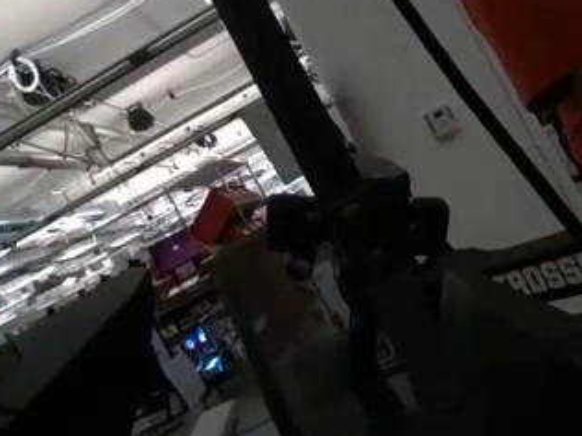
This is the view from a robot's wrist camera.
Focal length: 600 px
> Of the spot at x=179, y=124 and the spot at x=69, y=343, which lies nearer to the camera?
spot at x=69, y=343
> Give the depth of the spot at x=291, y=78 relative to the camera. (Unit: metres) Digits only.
0.25
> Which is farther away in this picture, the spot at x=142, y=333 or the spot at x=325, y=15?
spot at x=325, y=15
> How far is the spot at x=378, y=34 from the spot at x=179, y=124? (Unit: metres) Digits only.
3.79
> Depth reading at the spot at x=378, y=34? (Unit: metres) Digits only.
1.70
